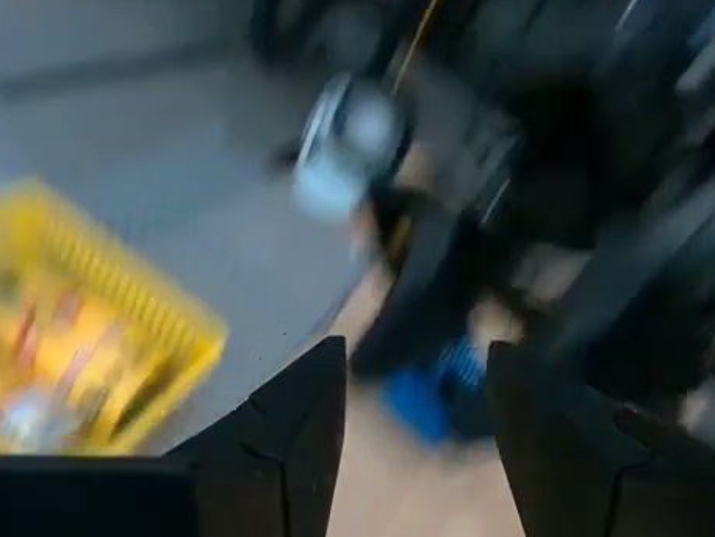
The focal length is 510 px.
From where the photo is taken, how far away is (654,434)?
0.07 metres

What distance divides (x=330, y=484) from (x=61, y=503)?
2.29 inches

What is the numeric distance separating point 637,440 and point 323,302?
0.39 meters

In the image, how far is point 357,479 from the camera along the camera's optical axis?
492 millimetres

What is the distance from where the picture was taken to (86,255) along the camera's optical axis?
0.32 m

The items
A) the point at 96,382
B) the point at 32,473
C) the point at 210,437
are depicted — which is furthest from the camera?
the point at 96,382

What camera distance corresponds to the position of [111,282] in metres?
0.31

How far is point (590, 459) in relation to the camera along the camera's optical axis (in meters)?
0.06

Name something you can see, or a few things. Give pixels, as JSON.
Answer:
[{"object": "yellow tray", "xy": [35, 337]}]

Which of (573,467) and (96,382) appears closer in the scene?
(573,467)

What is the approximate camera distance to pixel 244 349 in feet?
1.23

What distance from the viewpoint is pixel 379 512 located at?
0.48m

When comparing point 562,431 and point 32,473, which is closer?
point 32,473

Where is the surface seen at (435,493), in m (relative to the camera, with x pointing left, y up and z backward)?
(-0.081, -0.232, -0.518)

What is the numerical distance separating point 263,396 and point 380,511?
1.503 feet

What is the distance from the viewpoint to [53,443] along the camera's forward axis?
0.786 feet

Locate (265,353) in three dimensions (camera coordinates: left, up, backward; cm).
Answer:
(6.9, -6.3, -38.0)

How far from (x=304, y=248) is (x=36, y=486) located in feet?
1.50
